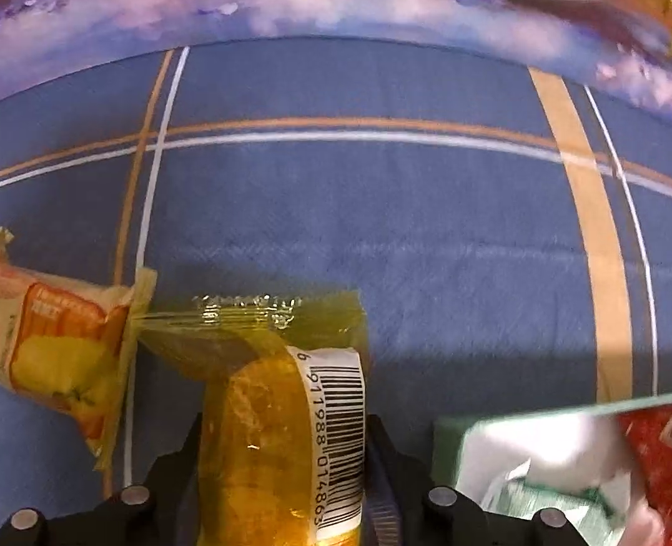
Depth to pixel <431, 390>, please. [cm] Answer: 11.7cm
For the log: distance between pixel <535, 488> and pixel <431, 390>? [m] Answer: 0.056m
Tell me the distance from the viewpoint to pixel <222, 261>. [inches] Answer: 5.0in
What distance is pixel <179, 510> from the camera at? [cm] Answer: 6.3cm
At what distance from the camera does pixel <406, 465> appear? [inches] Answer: 3.3in
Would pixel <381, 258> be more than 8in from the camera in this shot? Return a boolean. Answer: False
